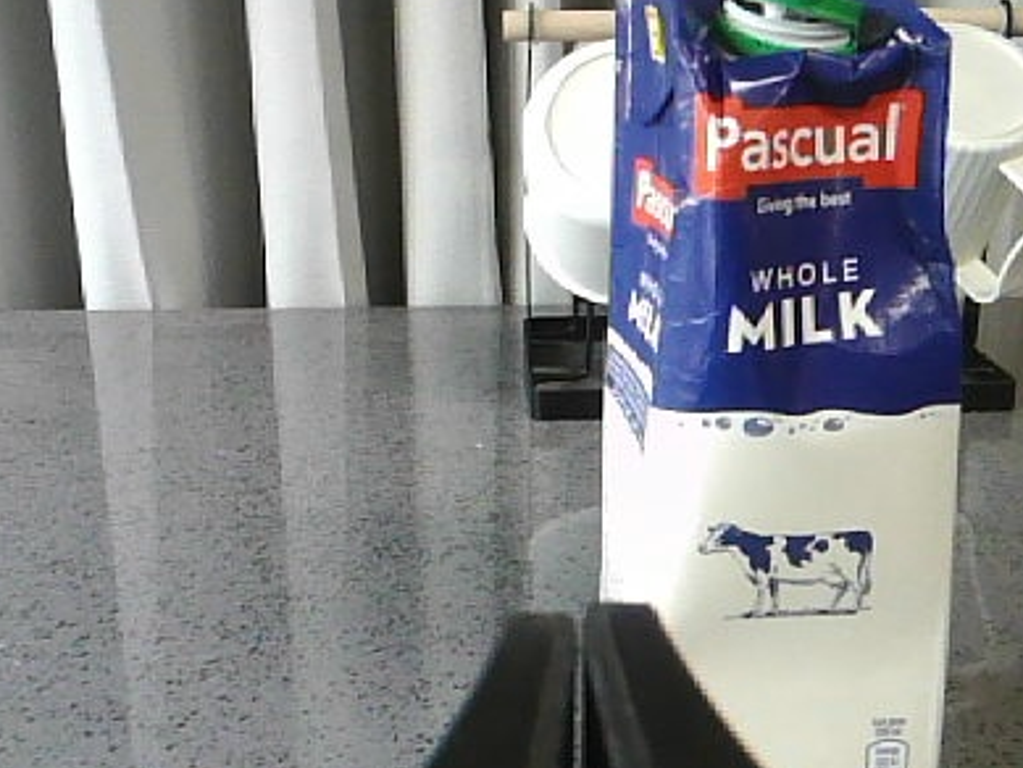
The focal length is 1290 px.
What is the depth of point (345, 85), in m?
0.737
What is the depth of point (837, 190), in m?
0.262
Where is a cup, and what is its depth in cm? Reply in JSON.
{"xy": [1003, 93], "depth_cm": 53.4}
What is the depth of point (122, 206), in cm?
73.9
